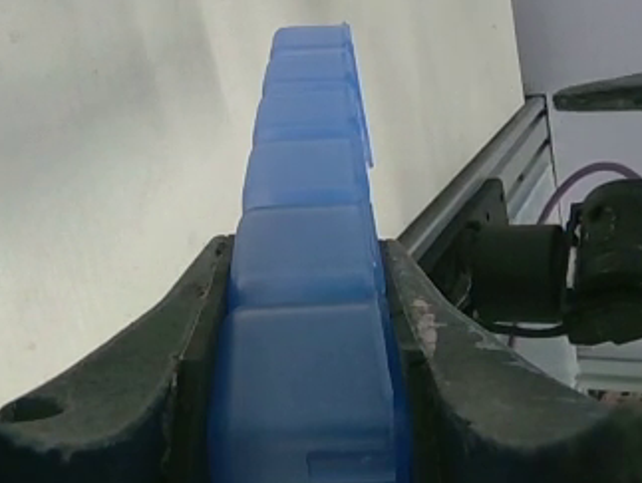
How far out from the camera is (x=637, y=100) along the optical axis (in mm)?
204

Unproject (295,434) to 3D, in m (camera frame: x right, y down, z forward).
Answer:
(-0.003, 0.021, 0.088)

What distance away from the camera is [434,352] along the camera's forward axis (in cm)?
9.2

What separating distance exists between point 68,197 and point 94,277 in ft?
0.086

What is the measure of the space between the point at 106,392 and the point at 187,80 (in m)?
0.210

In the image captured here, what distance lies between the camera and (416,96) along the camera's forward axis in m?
0.465

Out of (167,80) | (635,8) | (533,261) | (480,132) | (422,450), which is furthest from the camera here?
(635,8)

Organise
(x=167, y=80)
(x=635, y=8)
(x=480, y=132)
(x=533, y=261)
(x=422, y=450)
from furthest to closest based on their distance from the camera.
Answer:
(x=635, y=8)
(x=480, y=132)
(x=533, y=261)
(x=167, y=80)
(x=422, y=450)

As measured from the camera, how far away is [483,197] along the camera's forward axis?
0.546 m

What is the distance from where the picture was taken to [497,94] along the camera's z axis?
620mm

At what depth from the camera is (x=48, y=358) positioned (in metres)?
0.223

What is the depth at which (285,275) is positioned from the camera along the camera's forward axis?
0.375 ft

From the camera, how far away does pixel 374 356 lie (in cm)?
9.8

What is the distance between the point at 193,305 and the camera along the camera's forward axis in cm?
10.9

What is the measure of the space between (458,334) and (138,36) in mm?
191

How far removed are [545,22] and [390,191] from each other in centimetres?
38.4

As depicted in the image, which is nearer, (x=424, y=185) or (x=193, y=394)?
(x=193, y=394)

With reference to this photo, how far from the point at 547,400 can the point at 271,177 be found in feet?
0.246

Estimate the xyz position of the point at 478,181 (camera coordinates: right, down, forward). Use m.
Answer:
(0.112, -0.043, 0.554)

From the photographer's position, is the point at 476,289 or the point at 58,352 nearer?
the point at 58,352

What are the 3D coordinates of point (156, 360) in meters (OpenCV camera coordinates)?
(-0.019, 0.013, 0.090)

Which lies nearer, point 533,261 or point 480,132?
point 533,261
